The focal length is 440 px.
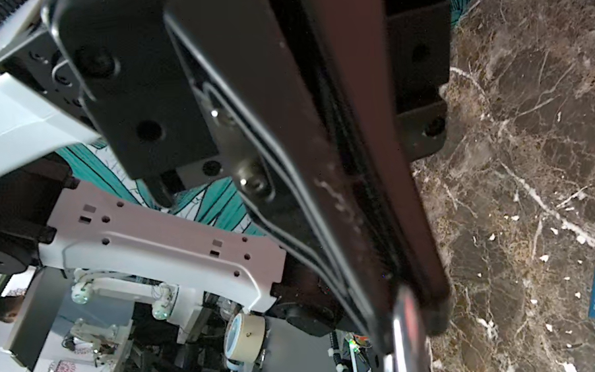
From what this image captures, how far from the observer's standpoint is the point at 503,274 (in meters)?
0.37

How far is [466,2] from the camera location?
649 millimetres

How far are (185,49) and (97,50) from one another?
2.1 centimetres

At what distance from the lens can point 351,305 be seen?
81 mm

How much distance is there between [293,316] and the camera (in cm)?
45.5

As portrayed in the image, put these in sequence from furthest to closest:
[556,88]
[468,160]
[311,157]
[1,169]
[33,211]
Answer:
1. [468,160]
2. [33,211]
3. [556,88]
4. [1,169]
5. [311,157]

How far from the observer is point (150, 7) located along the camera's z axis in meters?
0.11

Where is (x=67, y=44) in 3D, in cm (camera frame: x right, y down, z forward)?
(-4.7, -2.8, 11.3)

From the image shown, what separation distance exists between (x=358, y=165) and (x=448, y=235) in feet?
1.35

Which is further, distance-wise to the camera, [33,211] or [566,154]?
[33,211]

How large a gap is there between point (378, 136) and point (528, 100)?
15.74 inches

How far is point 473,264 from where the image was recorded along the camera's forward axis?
1.349 ft

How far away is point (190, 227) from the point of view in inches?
17.88

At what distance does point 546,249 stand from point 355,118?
32.0 cm

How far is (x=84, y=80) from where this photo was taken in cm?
12.0

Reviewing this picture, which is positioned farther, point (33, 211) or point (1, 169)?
point (33, 211)

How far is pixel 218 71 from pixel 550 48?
0.42m

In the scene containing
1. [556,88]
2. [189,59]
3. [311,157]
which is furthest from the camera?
[556,88]

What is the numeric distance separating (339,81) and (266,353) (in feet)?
2.73

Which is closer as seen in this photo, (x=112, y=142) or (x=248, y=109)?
(x=248, y=109)

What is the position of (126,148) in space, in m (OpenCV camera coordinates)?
(-0.043, -0.009, 0.136)

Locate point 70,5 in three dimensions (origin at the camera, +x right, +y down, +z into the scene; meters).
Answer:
(-0.045, -0.035, 0.110)

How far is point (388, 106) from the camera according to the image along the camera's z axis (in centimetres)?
8.9
